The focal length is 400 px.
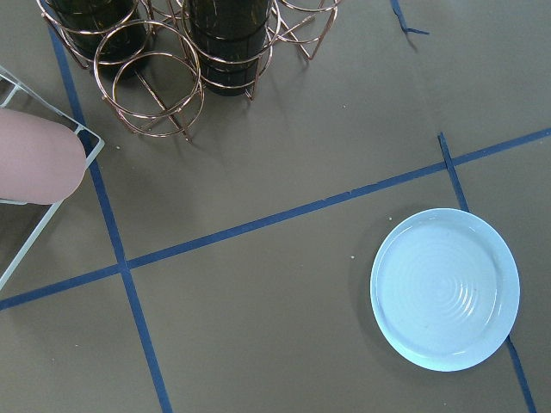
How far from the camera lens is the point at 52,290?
1.355ft

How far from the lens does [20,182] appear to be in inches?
12.24

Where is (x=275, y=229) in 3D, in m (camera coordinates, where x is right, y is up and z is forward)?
(-0.001, -0.023, 0.452)

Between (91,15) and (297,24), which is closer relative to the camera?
(91,15)

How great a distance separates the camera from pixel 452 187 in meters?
0.488

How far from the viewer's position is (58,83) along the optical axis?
43.2 cm

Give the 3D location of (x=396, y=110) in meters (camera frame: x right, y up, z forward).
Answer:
(0.146, 0.119, 0.486)

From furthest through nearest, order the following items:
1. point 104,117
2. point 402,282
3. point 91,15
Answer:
point 402,282 > point 104,117 > point 91,15

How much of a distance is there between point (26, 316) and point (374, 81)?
46.5cm

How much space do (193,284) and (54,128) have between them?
7.98 inches

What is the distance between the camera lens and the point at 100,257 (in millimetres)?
423

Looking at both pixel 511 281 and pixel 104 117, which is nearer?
pixel 104 117

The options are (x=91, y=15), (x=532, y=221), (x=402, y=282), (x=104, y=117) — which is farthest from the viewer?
(x=532, y=221)

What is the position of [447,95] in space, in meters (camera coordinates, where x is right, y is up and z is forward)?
(0.213, 0.141, 0.498)

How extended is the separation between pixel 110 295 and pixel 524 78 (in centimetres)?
56.7

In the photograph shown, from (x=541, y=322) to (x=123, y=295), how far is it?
0.492m

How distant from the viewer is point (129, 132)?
1.439 ft

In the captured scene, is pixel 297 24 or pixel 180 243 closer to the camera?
pixel 180 243

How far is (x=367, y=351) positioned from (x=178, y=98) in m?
0.356

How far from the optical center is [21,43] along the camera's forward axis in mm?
430

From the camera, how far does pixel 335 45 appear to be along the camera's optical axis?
483 mm

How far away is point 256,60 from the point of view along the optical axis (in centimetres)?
38.3

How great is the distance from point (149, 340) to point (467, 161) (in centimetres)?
42.5
